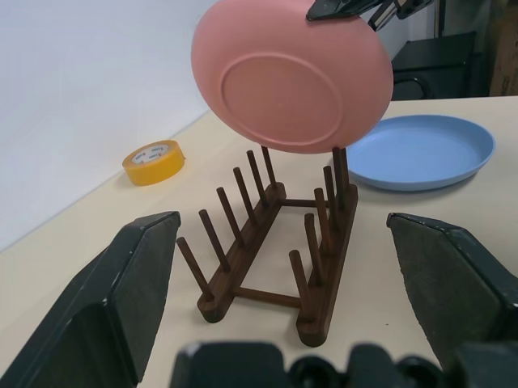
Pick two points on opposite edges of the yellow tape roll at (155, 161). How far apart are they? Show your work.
Actual span ~ 10.4 cm
Edge pixels: (128, 176), (180, 149)
Apparent span = sqrt((180 - 128)**2 + (176 - 149)**2) = 59 px
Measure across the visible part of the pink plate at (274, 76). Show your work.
Actual span ~ 16.6 cm
Edge pixels: (194, 76), (392, 76)
Apparent span = 392 - 194 = 198 px
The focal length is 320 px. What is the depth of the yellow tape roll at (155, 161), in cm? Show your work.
Depth = focal length * actual span / apparent span = 320 * 10.4 / 59 = 56.4 cm
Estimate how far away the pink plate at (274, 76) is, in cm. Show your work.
Depth = focal length * actual span / apparent span = 320 * 16.6 / 198 = 26.8 cm
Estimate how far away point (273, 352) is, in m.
0.048
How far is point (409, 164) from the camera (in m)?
0.418
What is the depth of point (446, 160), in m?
0.404
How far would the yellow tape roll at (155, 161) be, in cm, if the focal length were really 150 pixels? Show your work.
Depth = focal length * actual span / apparent span = 150 * 10.4 / 59 = 26.4 cm
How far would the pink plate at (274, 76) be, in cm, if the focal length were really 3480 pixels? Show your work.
Depth = focal length * actual span / apparent span = 3480 * 16.6 / 198 = 291.8 cm
